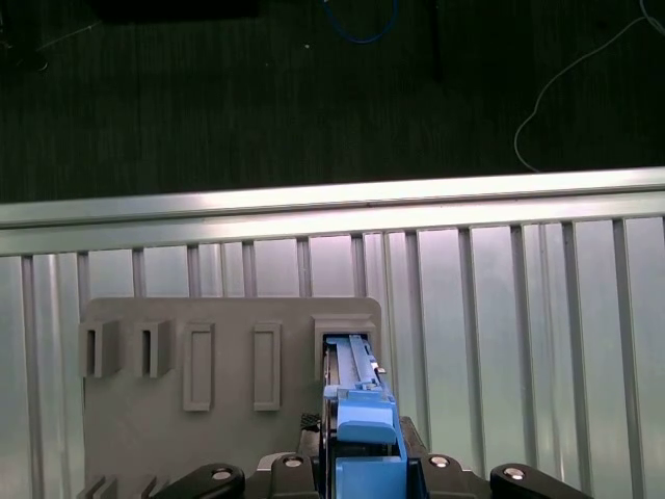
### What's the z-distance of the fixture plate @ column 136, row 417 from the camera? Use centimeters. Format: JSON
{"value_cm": 28.5}

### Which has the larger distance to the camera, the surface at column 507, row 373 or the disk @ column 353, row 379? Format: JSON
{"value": "surface at column 507, row 373"}

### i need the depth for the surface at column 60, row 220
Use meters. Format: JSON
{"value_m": 0.291}

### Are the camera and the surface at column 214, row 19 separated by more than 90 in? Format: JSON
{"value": false}

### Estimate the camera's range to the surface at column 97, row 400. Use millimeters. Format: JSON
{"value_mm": 285}

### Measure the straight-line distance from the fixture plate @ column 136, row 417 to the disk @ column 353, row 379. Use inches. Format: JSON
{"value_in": 7.6}

